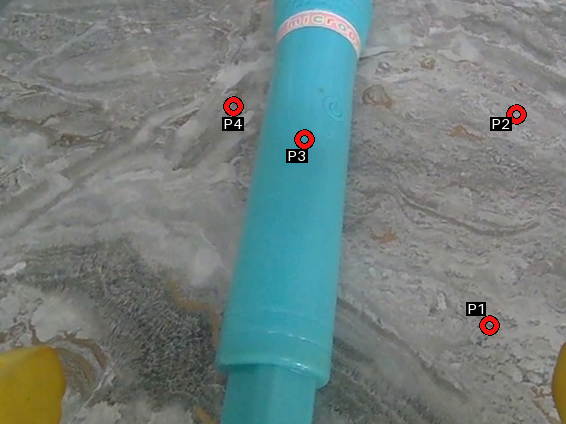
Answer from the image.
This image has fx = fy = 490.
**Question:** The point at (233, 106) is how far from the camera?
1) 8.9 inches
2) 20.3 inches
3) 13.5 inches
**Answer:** 1) 8.9 inches

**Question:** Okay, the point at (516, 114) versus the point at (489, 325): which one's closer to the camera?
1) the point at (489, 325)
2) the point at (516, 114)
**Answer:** 1) the point at (489, 325)

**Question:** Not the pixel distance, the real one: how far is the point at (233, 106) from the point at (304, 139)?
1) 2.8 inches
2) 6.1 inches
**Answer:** 1) 2.8 inches

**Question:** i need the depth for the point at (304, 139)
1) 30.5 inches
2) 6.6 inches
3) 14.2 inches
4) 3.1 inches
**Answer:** 2) 6.6 inches

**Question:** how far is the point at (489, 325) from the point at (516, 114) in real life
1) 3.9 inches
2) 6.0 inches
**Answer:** 1) 3.9 inches

